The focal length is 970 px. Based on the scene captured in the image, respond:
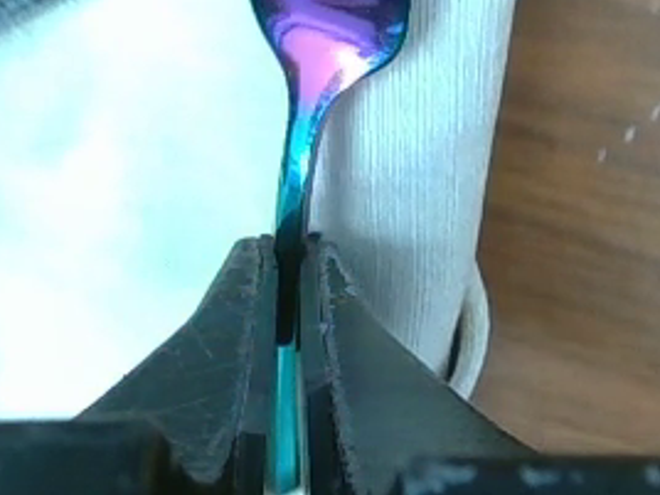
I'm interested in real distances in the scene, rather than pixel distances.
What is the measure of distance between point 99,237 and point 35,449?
5.05 inches

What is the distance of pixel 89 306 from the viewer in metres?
0.168

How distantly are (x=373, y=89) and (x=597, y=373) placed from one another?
0.230 feet

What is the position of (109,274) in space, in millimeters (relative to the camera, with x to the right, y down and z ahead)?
(-37, 4, 163)

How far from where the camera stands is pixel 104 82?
0.146m

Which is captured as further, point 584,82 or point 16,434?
point 584,82

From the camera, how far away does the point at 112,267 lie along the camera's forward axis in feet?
0.533

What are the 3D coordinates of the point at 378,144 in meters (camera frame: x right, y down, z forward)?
(0.007, -0.014, 0.134)

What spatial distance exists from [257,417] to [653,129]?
89 mm

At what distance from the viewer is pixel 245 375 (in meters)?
0.094

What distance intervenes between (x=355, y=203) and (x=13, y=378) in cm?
8.4

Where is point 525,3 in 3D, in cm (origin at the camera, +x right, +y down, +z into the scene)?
(2.9, -3.6, 14.2)

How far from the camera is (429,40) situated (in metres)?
0.126

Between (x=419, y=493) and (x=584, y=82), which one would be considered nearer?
(x=419, y=493)

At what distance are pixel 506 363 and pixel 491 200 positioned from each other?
0.103 ft

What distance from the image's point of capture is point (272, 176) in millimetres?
147

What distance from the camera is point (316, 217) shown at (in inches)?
5.53

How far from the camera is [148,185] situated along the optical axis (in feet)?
0.502

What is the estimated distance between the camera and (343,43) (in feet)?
0.390

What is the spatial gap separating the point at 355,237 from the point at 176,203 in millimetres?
31
